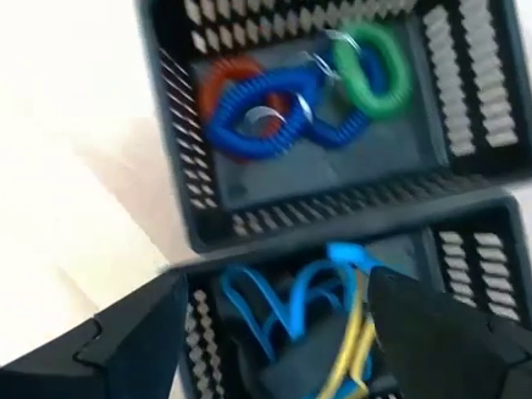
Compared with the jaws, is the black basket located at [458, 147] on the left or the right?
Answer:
right
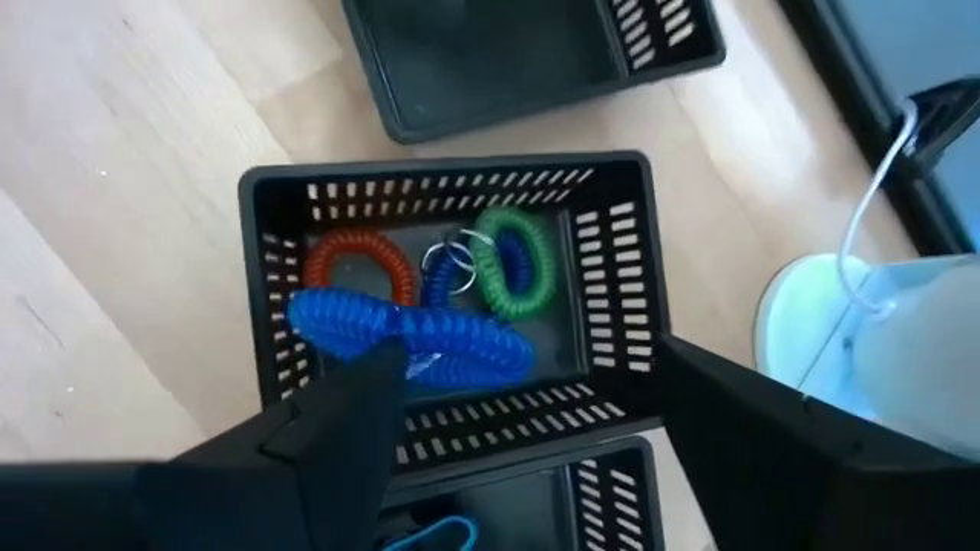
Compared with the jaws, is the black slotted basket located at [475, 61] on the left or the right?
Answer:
left
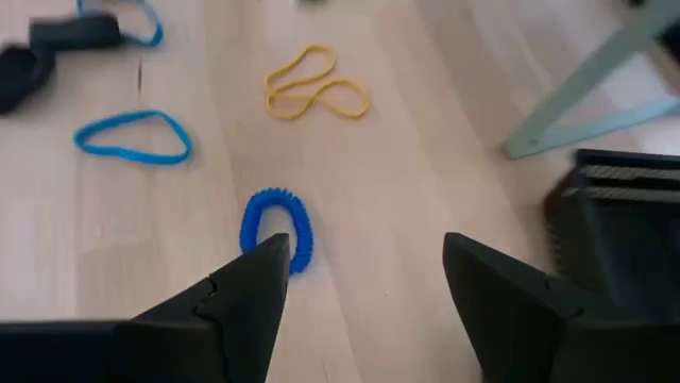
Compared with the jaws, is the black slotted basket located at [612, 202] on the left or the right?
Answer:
right
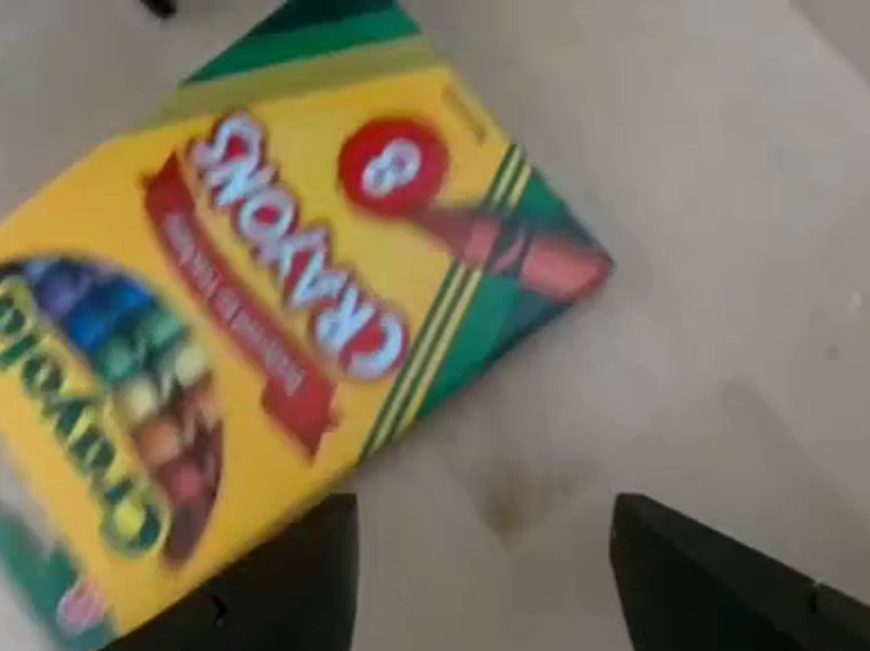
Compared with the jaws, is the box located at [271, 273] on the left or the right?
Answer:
left
